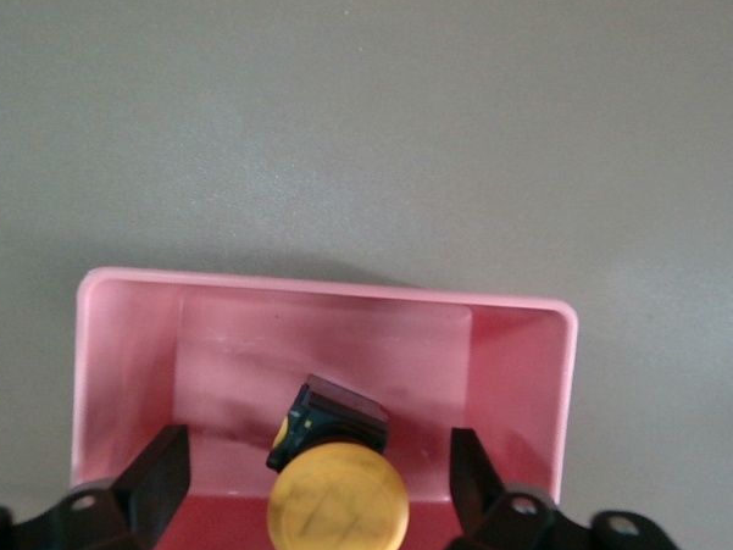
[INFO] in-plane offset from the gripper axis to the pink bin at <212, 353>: left: 4.9 centimeters, up: 2.0 centimeters
